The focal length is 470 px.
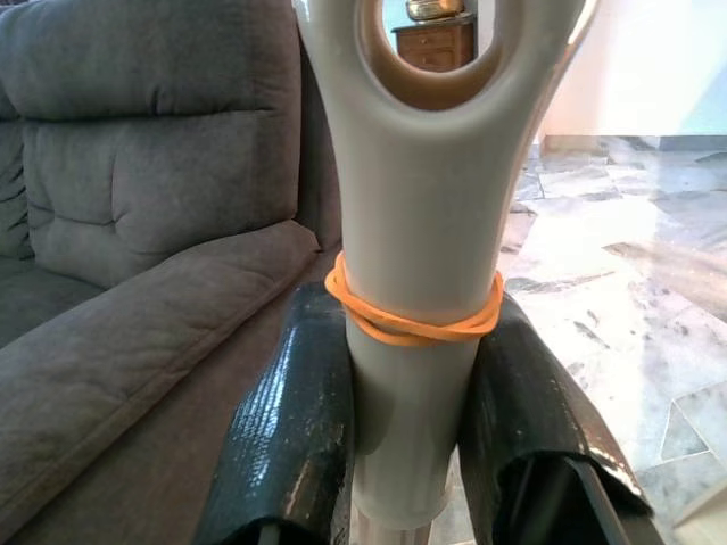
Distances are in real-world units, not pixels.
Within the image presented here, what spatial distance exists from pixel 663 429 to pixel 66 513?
3.320 ft

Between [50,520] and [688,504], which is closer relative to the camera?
[50,520]

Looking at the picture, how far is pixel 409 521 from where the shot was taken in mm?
93

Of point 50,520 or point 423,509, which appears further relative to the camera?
point 50,520

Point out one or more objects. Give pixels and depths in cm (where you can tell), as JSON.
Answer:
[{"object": "white plastic broom handle", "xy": [414, 285], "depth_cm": 5.9}, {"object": "orange rubber band", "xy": [412, 323]}]

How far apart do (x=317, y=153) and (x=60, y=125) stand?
53.9 cm

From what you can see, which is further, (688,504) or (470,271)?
(688,504)

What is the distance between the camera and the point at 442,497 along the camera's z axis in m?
0.108

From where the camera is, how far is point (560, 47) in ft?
0.265

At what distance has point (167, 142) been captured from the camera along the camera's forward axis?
2.478 ft

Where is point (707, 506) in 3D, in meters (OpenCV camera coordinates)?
(0.590, 0.402, 0.790)

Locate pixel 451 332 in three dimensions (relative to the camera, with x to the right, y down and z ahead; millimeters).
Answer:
(11, 8, 59)

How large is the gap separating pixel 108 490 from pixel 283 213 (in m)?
0.459

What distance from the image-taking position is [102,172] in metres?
0.848

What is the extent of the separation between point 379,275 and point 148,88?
808 millimetres

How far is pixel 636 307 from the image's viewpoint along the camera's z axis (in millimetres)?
1252

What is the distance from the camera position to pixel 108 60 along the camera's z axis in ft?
2.445

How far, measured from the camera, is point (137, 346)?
0.521 meters
